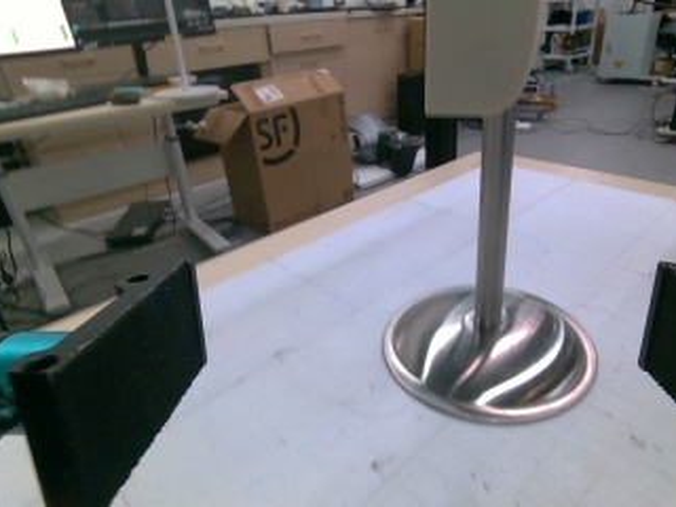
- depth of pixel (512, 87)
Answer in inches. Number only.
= 8.8
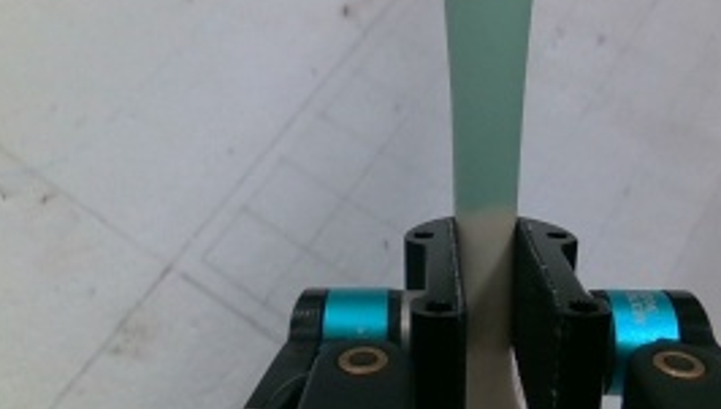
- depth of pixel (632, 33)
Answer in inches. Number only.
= 7.8
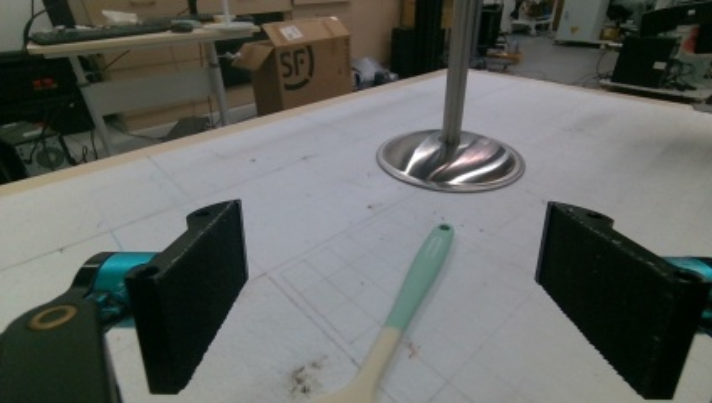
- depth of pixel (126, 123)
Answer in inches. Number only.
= 90.3
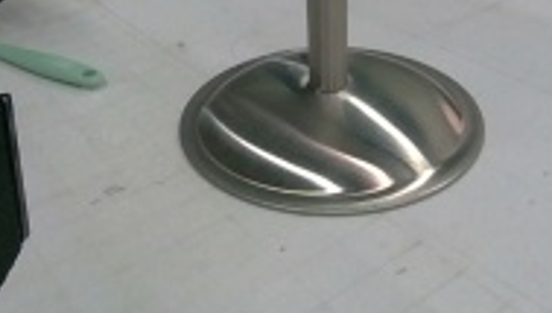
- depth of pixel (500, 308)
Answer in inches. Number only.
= 8.6
